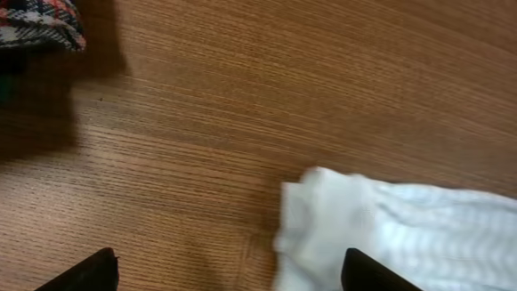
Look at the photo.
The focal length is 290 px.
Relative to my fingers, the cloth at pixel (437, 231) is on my right.
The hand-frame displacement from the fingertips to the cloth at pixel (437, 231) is 14.3 cm to the right, 6.0 cm down and 8.7 cm forward.
